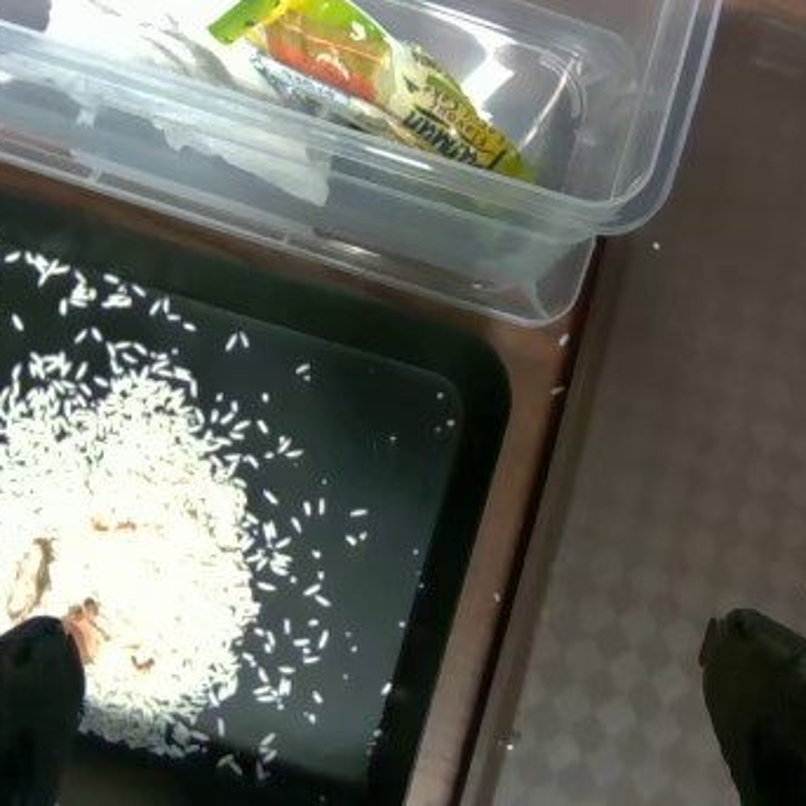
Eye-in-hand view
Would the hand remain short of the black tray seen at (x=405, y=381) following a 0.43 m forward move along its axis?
nope
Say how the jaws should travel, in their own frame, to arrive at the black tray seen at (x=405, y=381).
0.008 m to the right, then 0.063 m down, then 0.207 m forward
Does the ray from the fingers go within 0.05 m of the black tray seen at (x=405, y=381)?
nope
